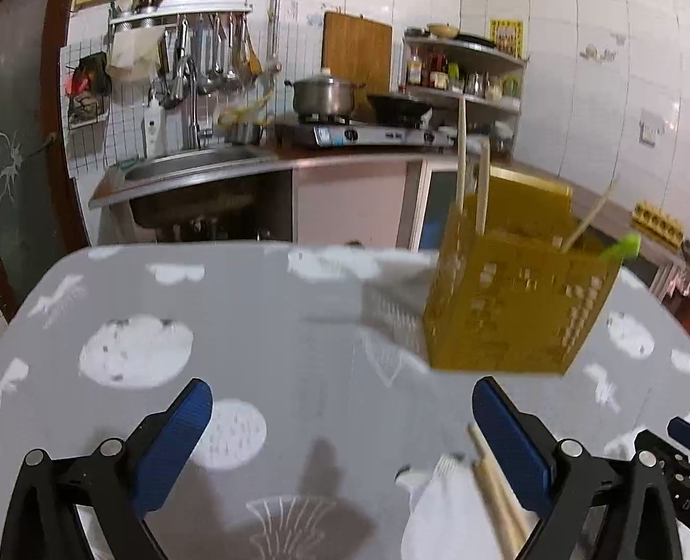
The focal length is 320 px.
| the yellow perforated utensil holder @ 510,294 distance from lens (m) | 0.215 |
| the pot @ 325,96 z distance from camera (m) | 1.041 |
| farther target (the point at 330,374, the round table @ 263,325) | round table @ 263,325 |
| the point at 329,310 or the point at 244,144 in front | point at 329,310 |
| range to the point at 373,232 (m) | 1.332 |
